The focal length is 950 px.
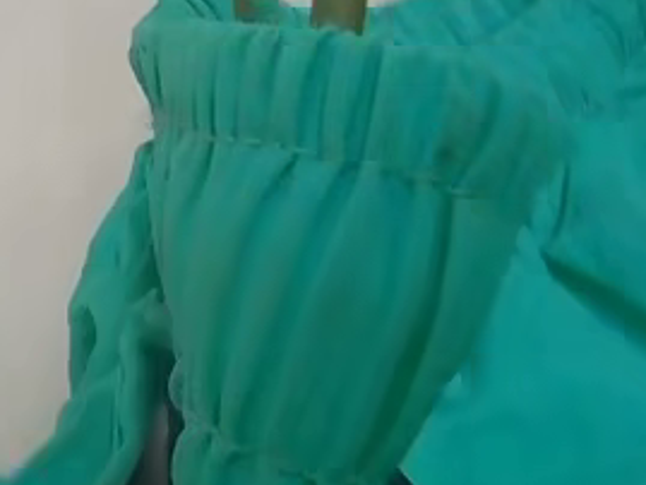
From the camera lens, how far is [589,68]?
7.45 inches

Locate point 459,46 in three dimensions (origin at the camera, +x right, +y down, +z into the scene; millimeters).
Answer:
(25, -37, 192)

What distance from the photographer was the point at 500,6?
200mm

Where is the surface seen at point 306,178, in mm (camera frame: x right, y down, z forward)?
(-1, -4, 61)

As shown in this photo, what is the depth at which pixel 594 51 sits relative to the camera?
191 mm

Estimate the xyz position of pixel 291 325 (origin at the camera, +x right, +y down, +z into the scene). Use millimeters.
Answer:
(-2, 5, 60)

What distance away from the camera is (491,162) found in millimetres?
59

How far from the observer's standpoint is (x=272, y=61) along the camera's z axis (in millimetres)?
62

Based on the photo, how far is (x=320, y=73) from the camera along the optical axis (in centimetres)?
6.1

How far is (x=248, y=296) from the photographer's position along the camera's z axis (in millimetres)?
61

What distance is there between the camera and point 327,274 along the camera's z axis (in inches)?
2.33

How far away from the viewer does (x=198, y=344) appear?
6.3 cm
